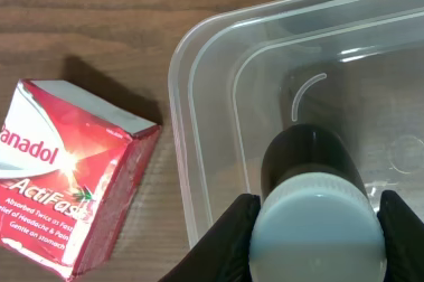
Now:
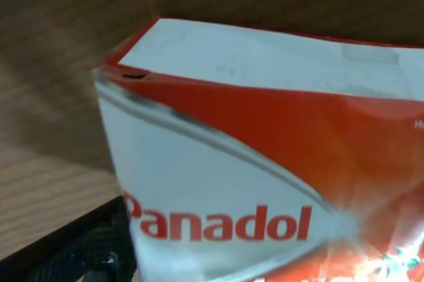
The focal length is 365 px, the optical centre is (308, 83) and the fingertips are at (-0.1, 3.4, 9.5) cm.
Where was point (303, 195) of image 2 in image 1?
[58, 143]
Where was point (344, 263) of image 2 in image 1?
[62, 185]
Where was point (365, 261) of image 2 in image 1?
[71, 187]
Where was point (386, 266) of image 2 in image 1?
[78, 195]
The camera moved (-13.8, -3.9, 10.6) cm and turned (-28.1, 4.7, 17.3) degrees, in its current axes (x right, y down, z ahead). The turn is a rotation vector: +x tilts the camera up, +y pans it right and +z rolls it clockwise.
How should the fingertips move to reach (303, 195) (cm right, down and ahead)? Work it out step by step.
Same point in image 1: (58, 143)
Lens distortion: small
Corrected for the turn = (58, 143) rotated by (28.1, -4.7, -17.3) degrees = (18, 43)
Parallax in x = 18 − 303 = -285 px
Pixels from centre = 18 − 308 = -290 px
Depth = (focal length × move right − pixels from centre × move ahead) / parallax = (365 × (-13.8) − (-290) × 10.6) / (-285) = (-5037 − (-3074)) / (-285) = -1963 / (-285) = 6.9 cm
Right of the camera = (x − centre x) × depth / focal length = (303 − 308) × 6.9 / 365 = -0.1 cm
Down from the camera = (y − centre y) × depth / focal length = (195 − 83) × 6.9 / 365 = 2.1 cm
From the fingertips = (right, down, depth) − fingertips = (-0.1, 2.1, 6.9) − (-0.1, 3.4, 9.5) = (0.0, -1.3, -2.6) cm
Is that point where the fingertips would close? no
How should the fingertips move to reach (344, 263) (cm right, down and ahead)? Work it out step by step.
Same point in image 1: (62, 185)
Lens distortion: small
Corrected for the turn = (62, 185) rotated by (28.1, -4.7, -17.3) degrees = (49, 79)
Parallax in x = 49 − 344 = -295 px
Pixels from centre = 49 − 308 = -259 px
Depth = (focal length × move right − pixels from centre × move ahead) / parallax = (365 × (-13.8) − (-259) × 10.6) / (-295) = (-5037 − (-2745.4)) / (-295) = -2291.6 / (-295) = 7.8 cm
Right of the camera = (x − centre x) × depth / focal length = (344 − 308) × 7.8 / 365 = 0.8 cm
Down from the camera = (y − centre y) × depth / focal length = (263 − 83) × 7.8 / 365 = 3.8 cm
From the fingertips = (right, down, depth) − fingertips = (0.8, 3.8, 7.8) − (-0.1, 3.4, 9.5) = (0.9, 0.4, -1.7) cm
Is that point where the fingertips would close? yes
